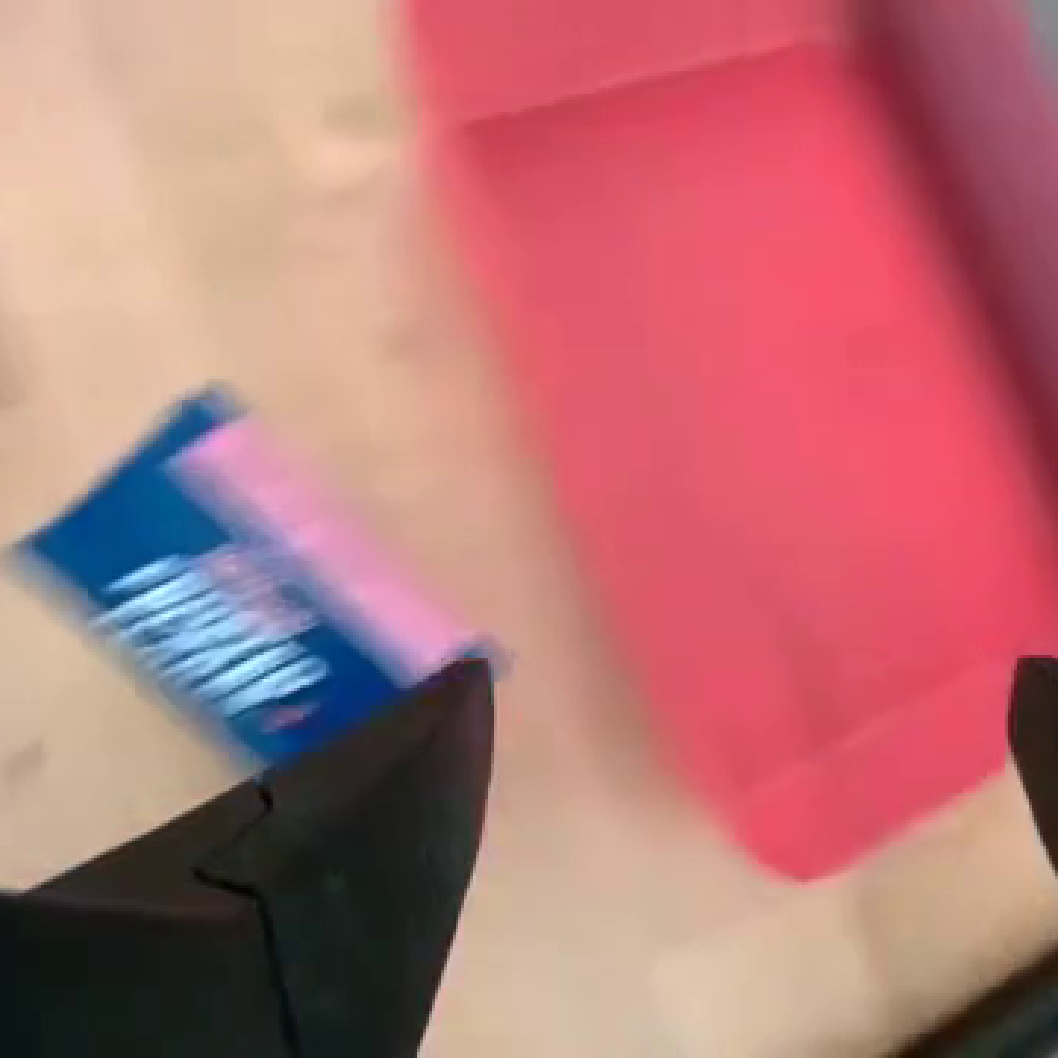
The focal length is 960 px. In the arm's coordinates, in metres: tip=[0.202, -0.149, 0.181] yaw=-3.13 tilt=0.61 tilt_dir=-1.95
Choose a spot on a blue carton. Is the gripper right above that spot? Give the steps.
Blue carton: pixel (242, 615)
Going straight down, the gripper lands at: (531, 717)
Offset right in the picture ≈ -0.081 m
Offset up in the picture ≈ 0.026 m
Picture right, in the arm's axes = (cos(yaw), sin(yaw)) = (cos(-3.13), sin(-3.13)) = (-1.000, -0.012)
Picture up, in the arm's axes = (-sin(yaw), cos(yaw)) = (0.012, -1.000)
Move = offset right × picture right + offset up × picture up = -0.081 × (-1.000, -0.012) + 0.026 × (0.012, -1.000) = (0.081, -0.025) m
Goal = tip + move = (0.202, -0.149) + (0.081, -0.025) = (0.283, -0.174) m
Length of the move = √(0.081² + (-0.025)²) = 0.085 m
Lined up (within 0.02 m)? 0.085 ≥ 0.02, so no
